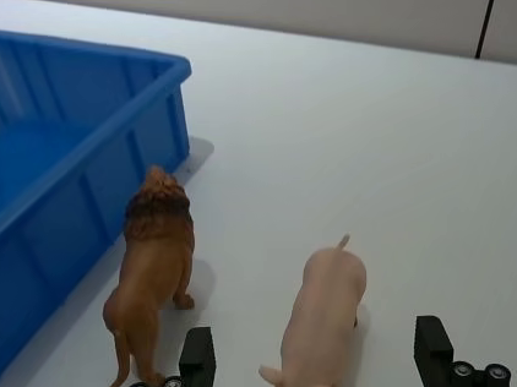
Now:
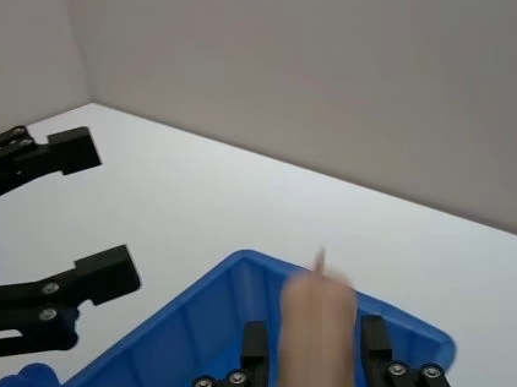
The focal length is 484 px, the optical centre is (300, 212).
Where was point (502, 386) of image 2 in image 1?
[257, 124]
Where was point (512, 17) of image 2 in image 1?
out of view
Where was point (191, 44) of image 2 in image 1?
out of view
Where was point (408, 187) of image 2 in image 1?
[183, 6]
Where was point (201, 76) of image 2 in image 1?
out of view
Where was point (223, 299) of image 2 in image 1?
out of view
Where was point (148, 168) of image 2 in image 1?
out of view
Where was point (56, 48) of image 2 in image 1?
out of view
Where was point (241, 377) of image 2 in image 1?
on the gripper
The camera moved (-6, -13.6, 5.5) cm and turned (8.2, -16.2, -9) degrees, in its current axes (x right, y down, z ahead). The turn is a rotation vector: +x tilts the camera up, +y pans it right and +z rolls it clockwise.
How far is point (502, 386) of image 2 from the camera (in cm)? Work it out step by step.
In image 1: (257, 124)
Lens distortion: small
Corrected for the turn = (257, 124) rotated by (-8.2, 16.2, 9) degrees = (403, 199)
Disparity in y = 199 - 386 = -187 px
Pixels from centre = 199 - 212 = -13 px
Depth = (focal length * move down - pixels from centre * move ahead) / disparity = (484 * (-13.6) - (-13) * 5.5) / (-187) = (-6582.4 - (-71.5)) / (-187) = -6510.9 / (-187) = 34.8 cm
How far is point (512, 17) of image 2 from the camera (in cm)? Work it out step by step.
In image 1: out of view, so can't triangulate
Estimated depth: about 40.3 cm
